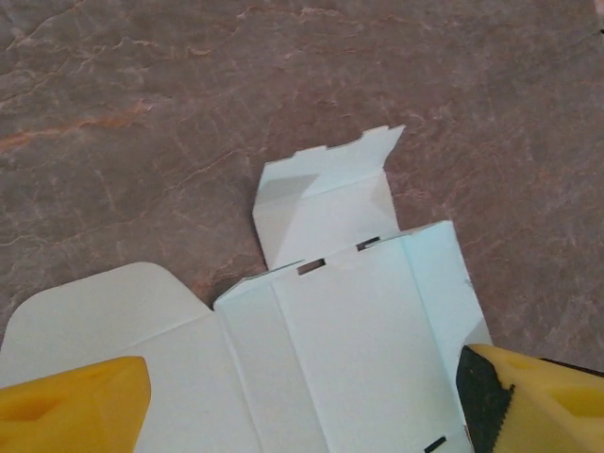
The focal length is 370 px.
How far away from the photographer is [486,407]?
8.0 centimetres

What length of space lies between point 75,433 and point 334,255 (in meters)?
0.192

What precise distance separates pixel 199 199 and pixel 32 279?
0.286 ft

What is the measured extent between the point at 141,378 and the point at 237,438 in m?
0.137

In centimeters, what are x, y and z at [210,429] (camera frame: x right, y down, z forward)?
(-4.5, 10.6, 19.3)

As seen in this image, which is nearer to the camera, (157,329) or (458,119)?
(157,329)

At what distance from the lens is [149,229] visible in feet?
0.637

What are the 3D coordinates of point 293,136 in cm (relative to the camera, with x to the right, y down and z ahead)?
(-0.3, -6.0, 24.4)

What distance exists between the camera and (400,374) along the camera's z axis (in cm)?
25.5

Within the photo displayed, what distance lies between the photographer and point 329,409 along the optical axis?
22.6 cm

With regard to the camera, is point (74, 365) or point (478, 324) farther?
point (478, 324)

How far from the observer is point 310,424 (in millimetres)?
219

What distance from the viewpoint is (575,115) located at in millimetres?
430

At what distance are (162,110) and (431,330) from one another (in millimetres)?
236

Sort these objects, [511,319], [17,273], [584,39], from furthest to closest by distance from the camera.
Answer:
[584,39] > [511,319] > [17,273]

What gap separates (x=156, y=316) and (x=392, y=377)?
161 millimetres

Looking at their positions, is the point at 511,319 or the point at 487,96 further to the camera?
the point at 487,96

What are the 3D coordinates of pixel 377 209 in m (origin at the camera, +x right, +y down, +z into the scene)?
(0.057, -0.013, 0.268)

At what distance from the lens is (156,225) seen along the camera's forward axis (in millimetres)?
196

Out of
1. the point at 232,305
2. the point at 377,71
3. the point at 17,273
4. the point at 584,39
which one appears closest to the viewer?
the point at 17,273

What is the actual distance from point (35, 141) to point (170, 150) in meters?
0.062

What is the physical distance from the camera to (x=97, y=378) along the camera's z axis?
7.6cm

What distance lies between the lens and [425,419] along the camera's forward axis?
0.259 meters
